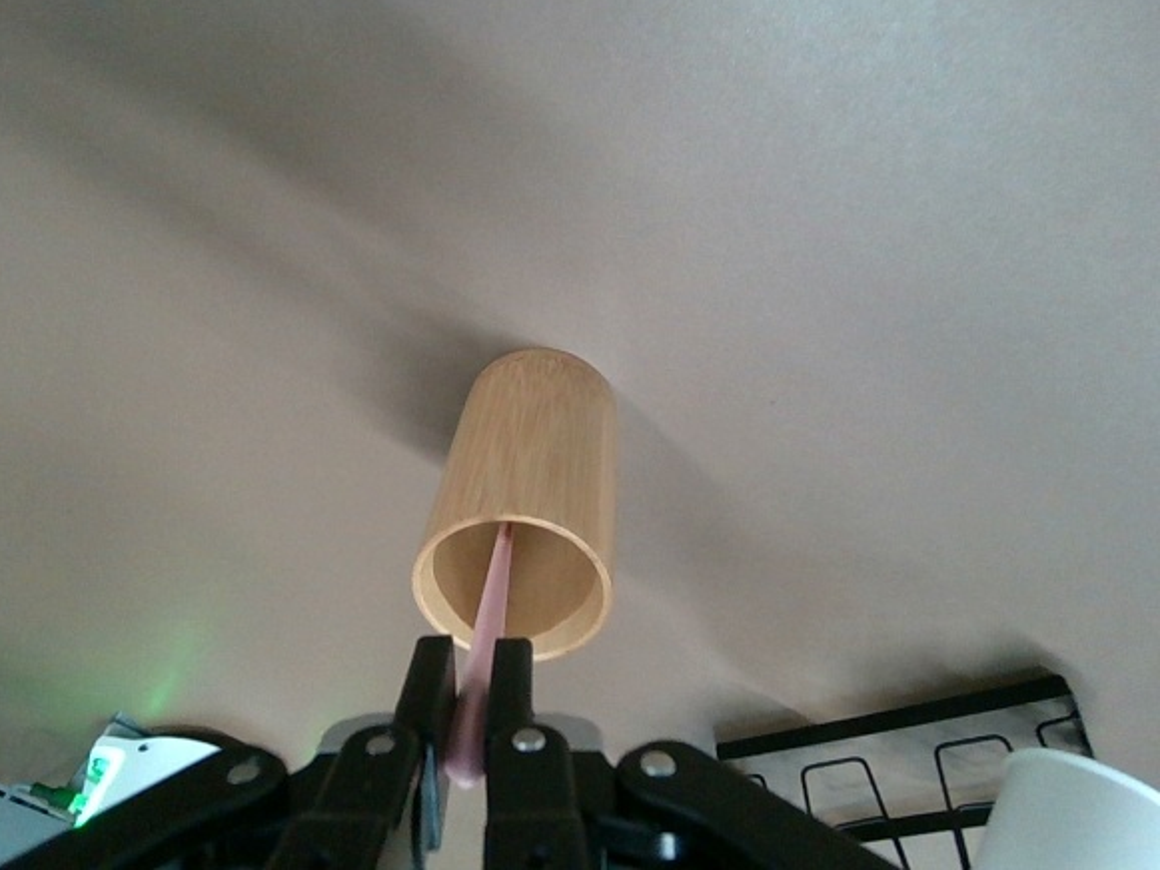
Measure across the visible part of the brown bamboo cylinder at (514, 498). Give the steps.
Physical size ≈ 7.2 cm
Edge pixels: (442, 485), (614, 517)
Size in pixels = √((614 - 442)² + (517 - 485)²) = 175 px
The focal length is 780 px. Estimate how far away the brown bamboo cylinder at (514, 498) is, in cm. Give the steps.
Distance = focal length · physical size / size in pixels = 780 · 7.2 / 175 = 32.1 cm
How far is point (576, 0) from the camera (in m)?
0.297
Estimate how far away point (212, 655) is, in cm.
55.6
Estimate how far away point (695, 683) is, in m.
0.508
